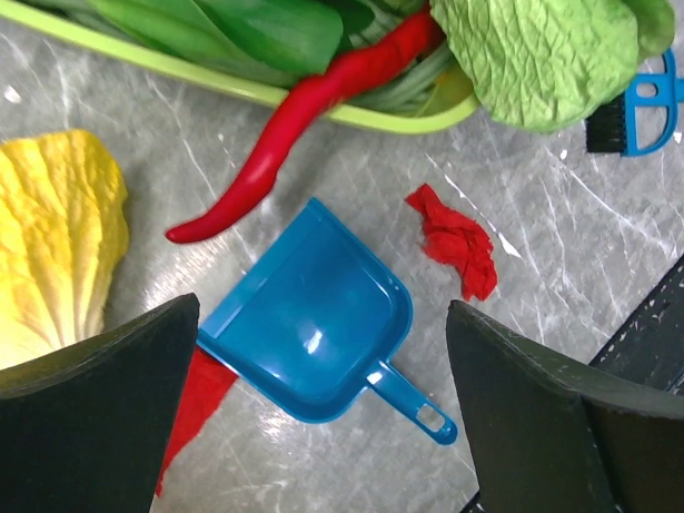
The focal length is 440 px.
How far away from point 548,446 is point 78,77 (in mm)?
337

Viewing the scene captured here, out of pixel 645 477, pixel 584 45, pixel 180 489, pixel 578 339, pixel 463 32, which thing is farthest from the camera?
pixel 578 339

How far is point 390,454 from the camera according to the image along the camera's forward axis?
32.1 cm

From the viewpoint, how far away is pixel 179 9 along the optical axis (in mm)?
192

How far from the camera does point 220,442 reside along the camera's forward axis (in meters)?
0.302

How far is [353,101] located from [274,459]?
249 mm

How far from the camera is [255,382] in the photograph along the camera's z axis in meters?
0.293

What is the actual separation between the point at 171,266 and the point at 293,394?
122mm

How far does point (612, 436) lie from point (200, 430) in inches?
11.41

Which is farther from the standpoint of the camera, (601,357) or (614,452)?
(601,357)

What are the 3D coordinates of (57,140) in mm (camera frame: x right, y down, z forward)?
(-139, -56, 209)

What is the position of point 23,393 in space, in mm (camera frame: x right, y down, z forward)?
(-50, 21, 67)

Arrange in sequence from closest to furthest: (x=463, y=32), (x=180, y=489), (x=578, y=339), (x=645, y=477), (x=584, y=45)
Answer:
(x=645, y=477), (x=584, y=45), (x=463, y=32), (x=180, y=489), (x=578, y=339)

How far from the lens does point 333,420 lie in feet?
1.032

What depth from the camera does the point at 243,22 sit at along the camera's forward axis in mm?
206

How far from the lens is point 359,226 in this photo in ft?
1.043

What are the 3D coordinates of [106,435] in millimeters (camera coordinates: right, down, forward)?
(-49, 37, 88)

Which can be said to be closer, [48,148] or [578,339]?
[48,148]

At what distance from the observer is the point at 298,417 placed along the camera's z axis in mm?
290

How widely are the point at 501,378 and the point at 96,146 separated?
229 mm

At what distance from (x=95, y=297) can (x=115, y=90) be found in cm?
14.6

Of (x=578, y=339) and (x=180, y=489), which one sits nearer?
(x=180, y=489)

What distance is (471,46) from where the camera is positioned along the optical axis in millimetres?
219
